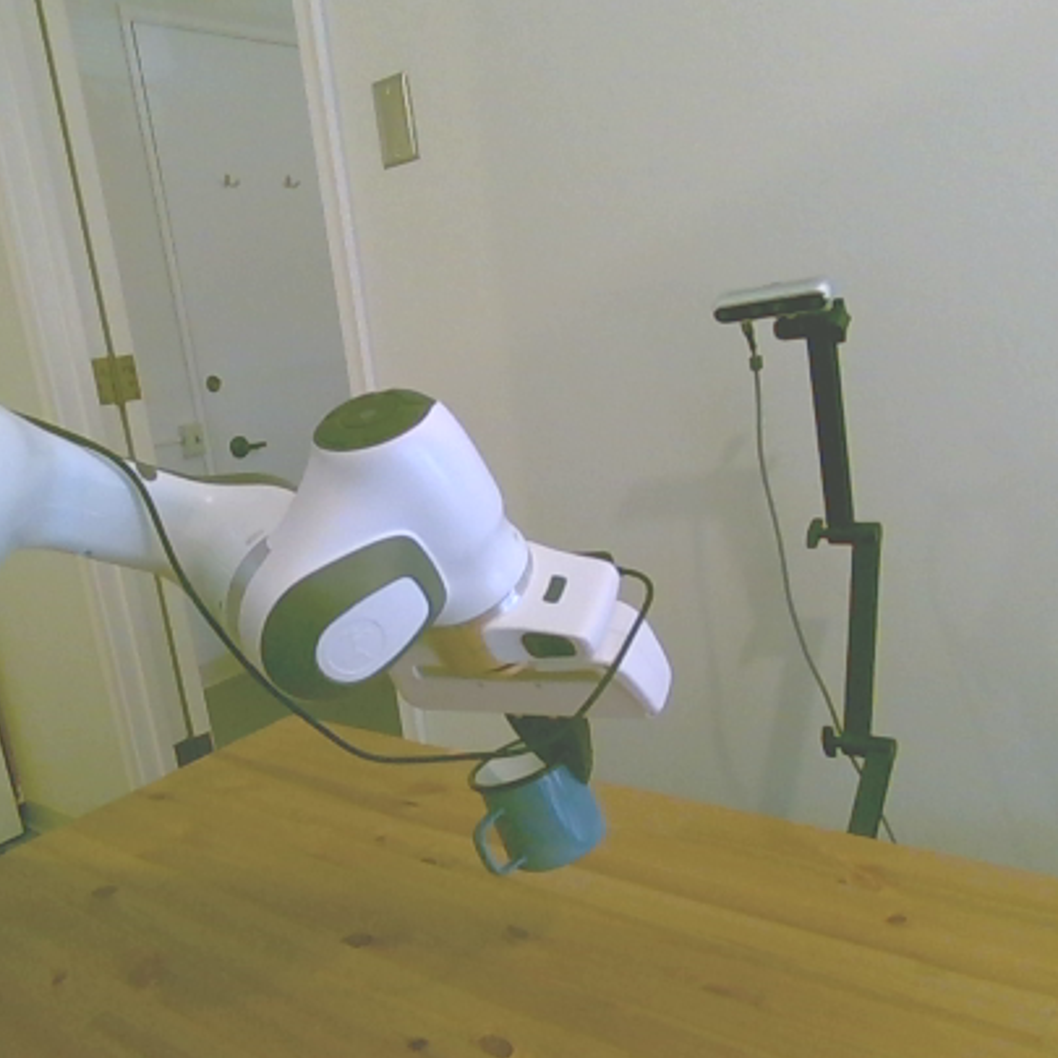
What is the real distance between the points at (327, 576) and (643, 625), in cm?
21.0
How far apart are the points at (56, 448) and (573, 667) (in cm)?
33.0
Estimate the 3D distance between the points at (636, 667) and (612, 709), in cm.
5.3
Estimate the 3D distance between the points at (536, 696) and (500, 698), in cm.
3.0
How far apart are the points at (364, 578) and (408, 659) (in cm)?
17.6
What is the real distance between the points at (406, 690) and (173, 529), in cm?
21.6
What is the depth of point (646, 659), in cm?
63.3
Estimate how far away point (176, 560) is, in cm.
62.4
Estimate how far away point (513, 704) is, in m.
0.705
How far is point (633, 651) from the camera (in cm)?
62.5
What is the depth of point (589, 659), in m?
0.622
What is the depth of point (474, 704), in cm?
72.3
